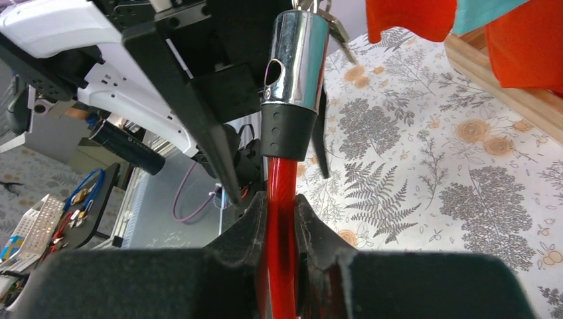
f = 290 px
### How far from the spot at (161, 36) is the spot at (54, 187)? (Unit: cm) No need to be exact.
They're about 239 cm apart.

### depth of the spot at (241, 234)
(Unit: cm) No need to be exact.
I'd estimate 9 cm.

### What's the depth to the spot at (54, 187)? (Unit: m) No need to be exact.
It's roughly 1.98 m from the lens.

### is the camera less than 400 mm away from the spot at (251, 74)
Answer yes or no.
Yes

